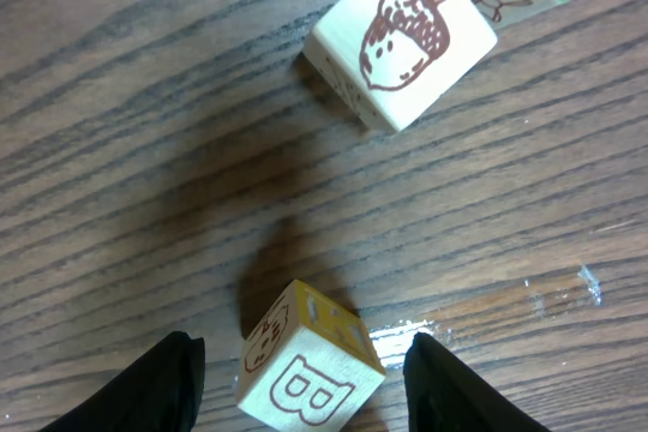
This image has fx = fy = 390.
> What planar move lines the claw up with the cream lettered wooden cube at (311, 376), no forward motion (meters)? Roughly is fine.
0.01 metres to the right and 0.01 metres down, then it's aligned.
> Need depth of the cream lettered wooden cube at (311, 376) from the camera. Use meters. Roughly is fine.
The depth is 0.10 metres.
